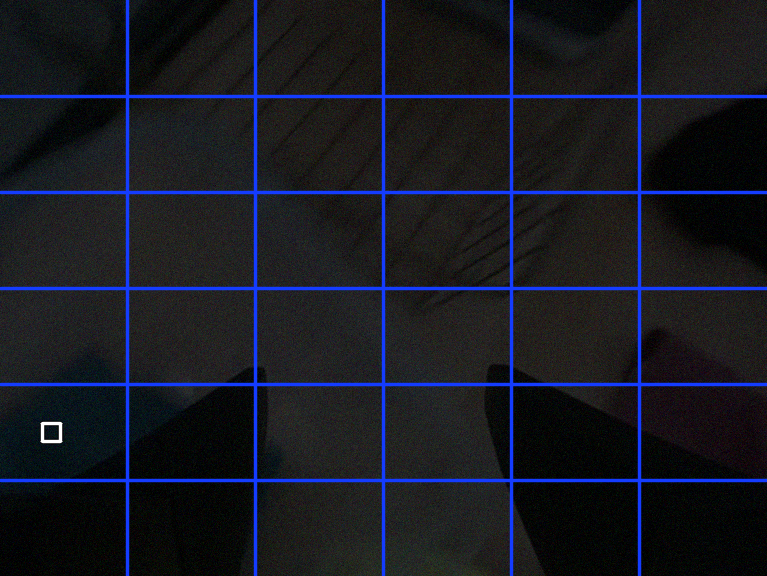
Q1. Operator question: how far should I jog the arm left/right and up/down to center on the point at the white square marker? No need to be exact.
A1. Left by 6 inches, down by 4 inches

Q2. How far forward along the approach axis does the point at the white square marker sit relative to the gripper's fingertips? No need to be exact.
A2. 4 inches

